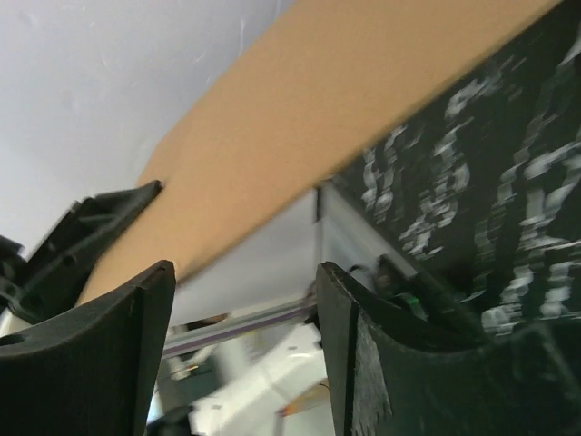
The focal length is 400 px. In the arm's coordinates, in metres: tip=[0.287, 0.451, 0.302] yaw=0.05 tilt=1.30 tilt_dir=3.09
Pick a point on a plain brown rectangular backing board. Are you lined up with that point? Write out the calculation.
Plain brown rectangular backing board: at (261, 126)
Spot straight below the gripper: right of the picture
Error right in the picture ≈ -0.072 m
Error up in the picture ≈ 0.016 m
Picture right, in the arm's axes = (cos(yaw), sin(yaw)) = (cos(0.05), sin(0.05)) = (0.999, 0.050)
Picture up, in the arm's axes = (-sin(yaw), cos(yaw)) = (-0.050, 0.999)
Move = error right × picture right + error up × picture up = -0.072 × (0.999, 0.050) + 0.016 × (-0.050, 0.999) = (-0.073, 0.012) m
New position = tip + move = (0.287, 0.451) + (-0.073, 0.012) = (0.214, 0.463) m
Length of the move = √((-0.073)² + 0.012²) = 0.074 m
Lined up (within 0.02 m)? 0.074 ≥ 0.02, so no
